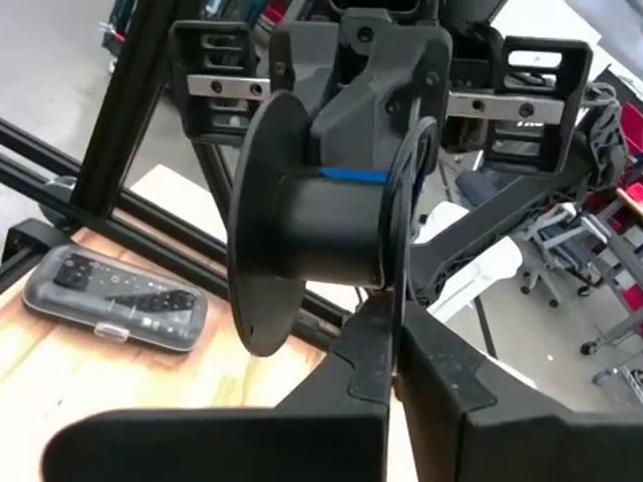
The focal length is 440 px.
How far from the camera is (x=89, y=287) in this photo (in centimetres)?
41.6

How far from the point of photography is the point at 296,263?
11.9 cm

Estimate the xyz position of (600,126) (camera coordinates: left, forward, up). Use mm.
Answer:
(-273, 402, 112)

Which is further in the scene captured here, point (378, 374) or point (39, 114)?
point (39, 114)

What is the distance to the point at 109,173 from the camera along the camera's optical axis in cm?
46.1

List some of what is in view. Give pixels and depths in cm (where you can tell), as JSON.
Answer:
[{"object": "grey flat case", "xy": [117, 301], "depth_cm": 42.1}, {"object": "thin black cord", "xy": [414, 188]}, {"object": "black spool", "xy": [310, 220], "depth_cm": 11.5}]

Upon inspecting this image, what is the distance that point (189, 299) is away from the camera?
0.47m

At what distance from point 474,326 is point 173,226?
2.31m

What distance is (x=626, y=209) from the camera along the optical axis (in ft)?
11.16

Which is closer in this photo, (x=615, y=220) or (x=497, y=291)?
(x=497, y=291)

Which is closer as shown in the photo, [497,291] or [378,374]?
[378,374]

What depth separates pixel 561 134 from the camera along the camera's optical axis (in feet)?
0.55

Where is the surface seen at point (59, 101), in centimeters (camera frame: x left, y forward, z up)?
(108.2, 186.6, 58.0)

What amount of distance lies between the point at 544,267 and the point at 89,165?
3744 mm

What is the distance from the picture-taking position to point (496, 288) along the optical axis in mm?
3056

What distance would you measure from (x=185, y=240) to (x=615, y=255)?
11.815 ft

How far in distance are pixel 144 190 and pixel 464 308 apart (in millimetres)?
2337

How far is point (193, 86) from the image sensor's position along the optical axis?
20.7 centimetres
